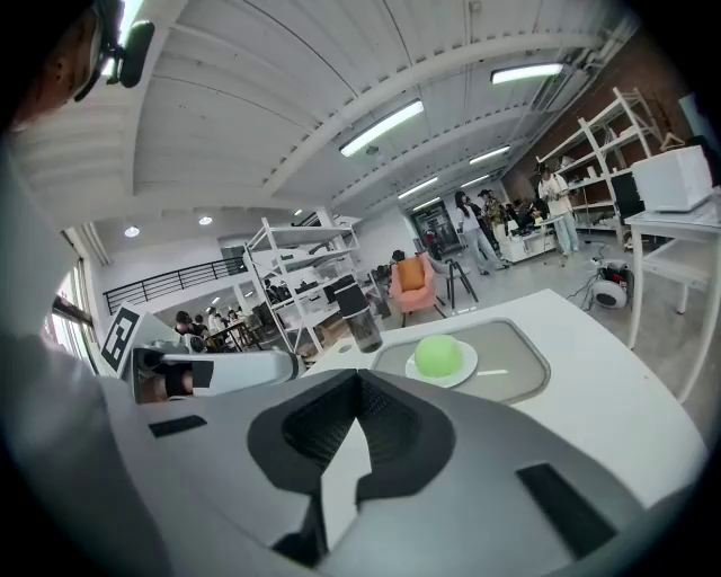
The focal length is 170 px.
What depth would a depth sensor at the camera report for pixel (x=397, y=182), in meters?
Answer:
4.32
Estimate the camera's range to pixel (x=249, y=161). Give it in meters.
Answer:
1.78
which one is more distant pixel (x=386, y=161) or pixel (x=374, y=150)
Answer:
pixel (x=386, y=161)
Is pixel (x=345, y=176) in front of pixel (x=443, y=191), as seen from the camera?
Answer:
Yes.
